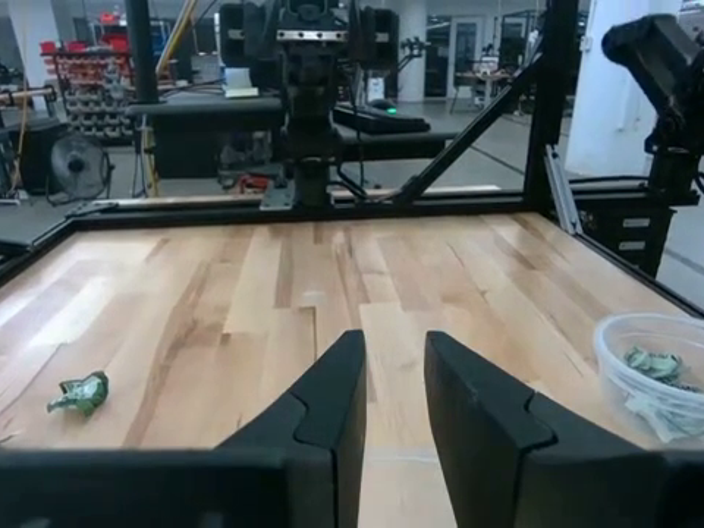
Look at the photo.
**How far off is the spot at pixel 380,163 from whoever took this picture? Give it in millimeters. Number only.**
1021

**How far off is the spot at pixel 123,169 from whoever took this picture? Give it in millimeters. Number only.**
3568

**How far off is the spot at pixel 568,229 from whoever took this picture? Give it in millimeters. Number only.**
666

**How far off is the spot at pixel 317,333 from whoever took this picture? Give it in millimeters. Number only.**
436

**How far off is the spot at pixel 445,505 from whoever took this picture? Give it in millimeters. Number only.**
271

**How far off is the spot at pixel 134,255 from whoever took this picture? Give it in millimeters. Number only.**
618

